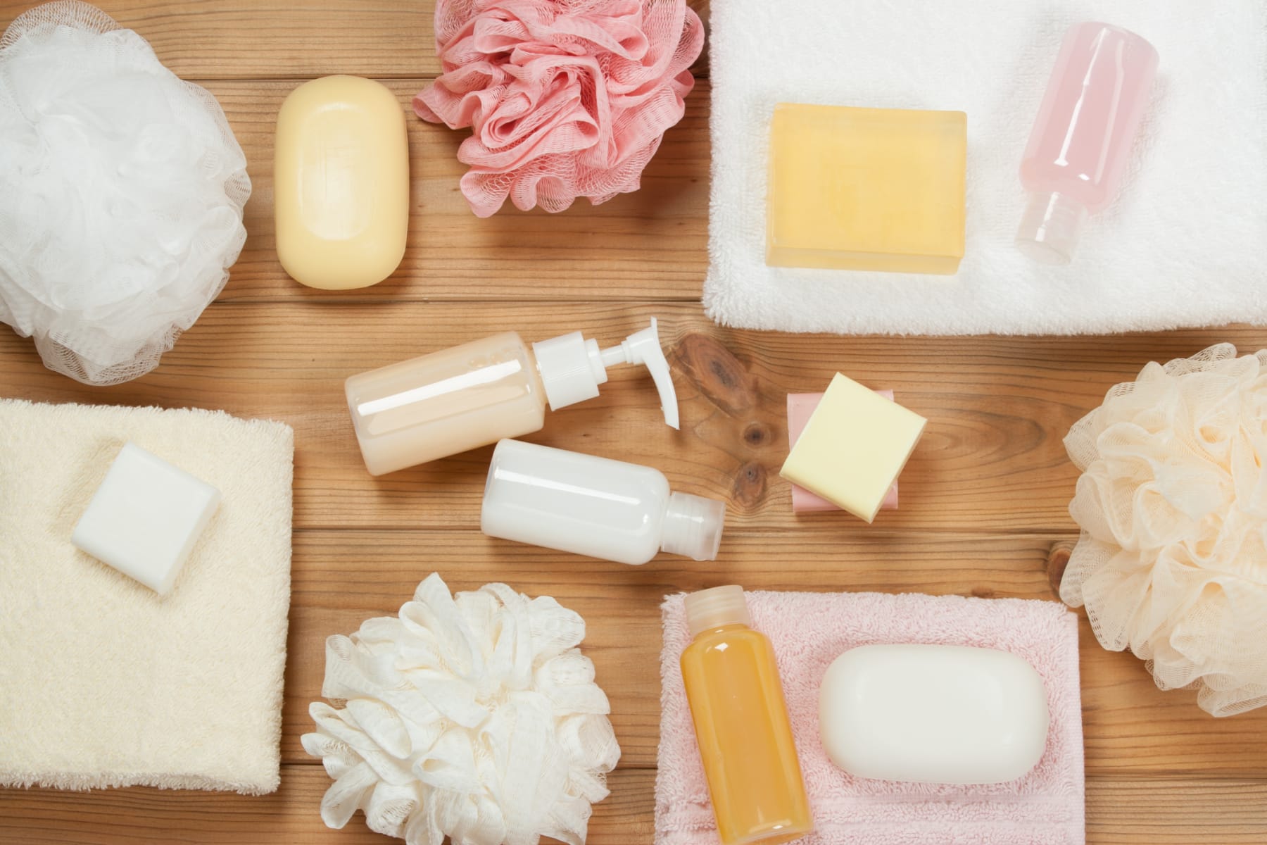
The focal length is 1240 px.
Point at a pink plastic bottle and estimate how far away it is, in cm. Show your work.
Location: (1082, 134)
Edge pixels: (1039, 258), (1120, 28)
Apparent span = sqrt((1120 - 1039)**2 + (258 - 28)**2) = 244 px
Real span ~ 9.4 cm
Distance from the camera = focal length * real span / apparent span = 1240 * 9.4 / 244 = 47.8 cm
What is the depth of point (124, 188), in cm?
47.1
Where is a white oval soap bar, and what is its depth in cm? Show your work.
Location: (933, 713)
Edge pixels: (818, 708), (1047, 721)
Apparent span = sqrt((1047 - 818)**2 + (721 - 708)**2) = 229 px
Real span ~ 8.8 cm
Distance from the camera = focal length * real span / apparent span = 1240 * 8.8 / 229 = 47.7 cm
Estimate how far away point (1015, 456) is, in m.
0.52
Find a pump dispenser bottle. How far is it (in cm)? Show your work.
Location: (487, 393)
Edge pixels: (353, 423), (662, 355)
Apparent span = sqrt((662 - 353)**2 + (423 - 355)**2) = 316 px
Real span ~ 12.6 cm
Distance from the camera = focal length * real span / apparent span = 1240 * 12.6 / 316 = 49.4 cm
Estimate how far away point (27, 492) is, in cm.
49.0
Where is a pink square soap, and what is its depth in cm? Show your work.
Location: (795, 429)
Edge pixels: (797, 393), (839, 510)
Apparent span = sqrt((839 - 797)**2 + (510 - 393)**2) = 124 px
Real span ~ 5.1 cm
Distance from the camera = focal length * real span / apparent span = 1240 * 5.1 / 124 = 51.0 cm
